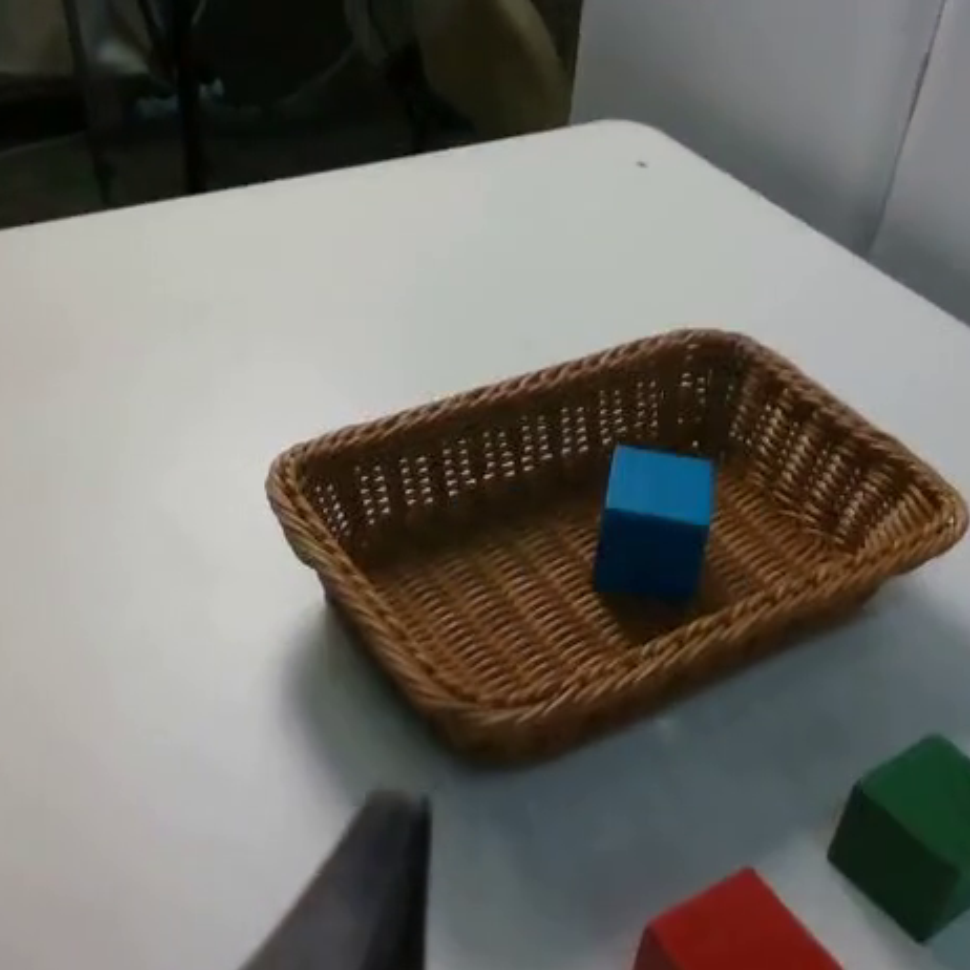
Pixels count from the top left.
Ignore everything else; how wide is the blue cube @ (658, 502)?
48 mm
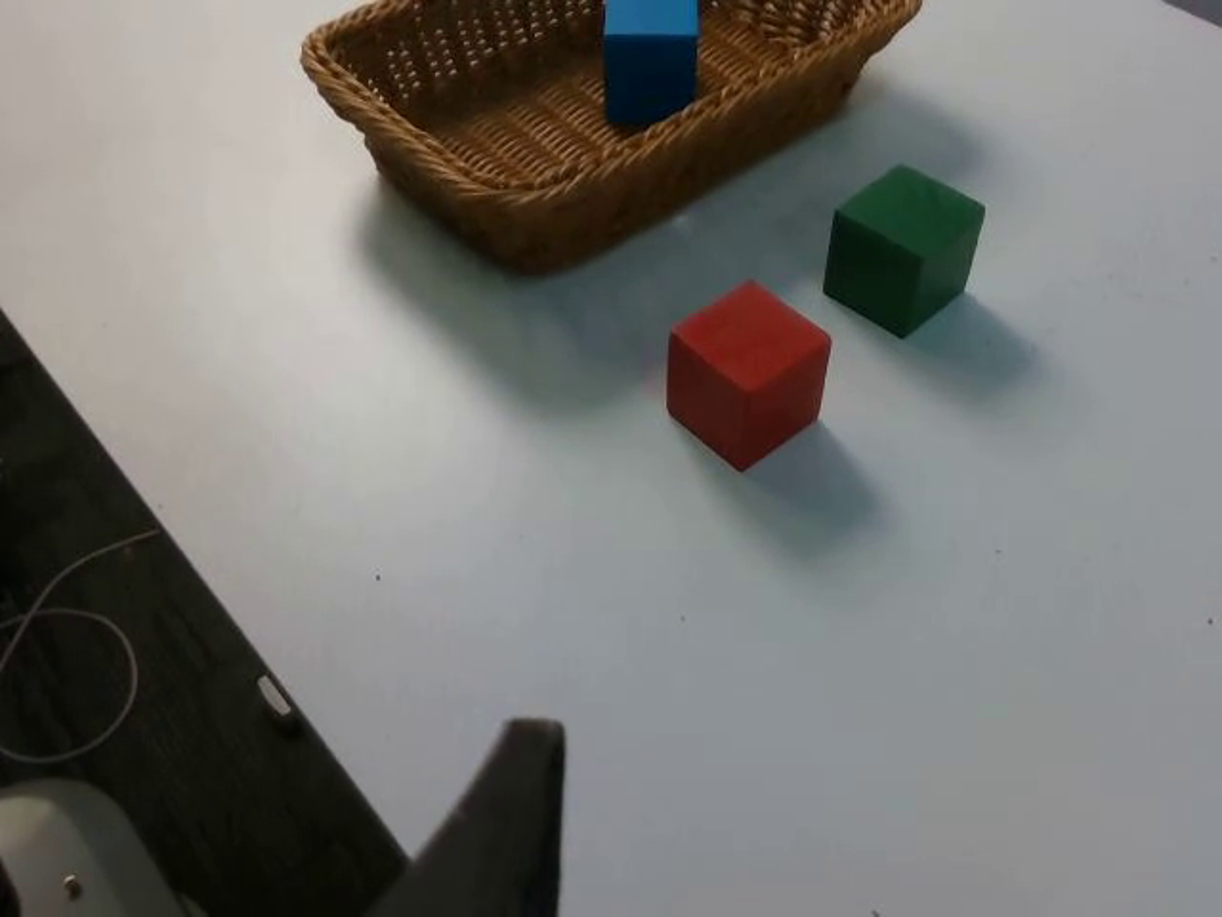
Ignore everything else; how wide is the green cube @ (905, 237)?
73 mm
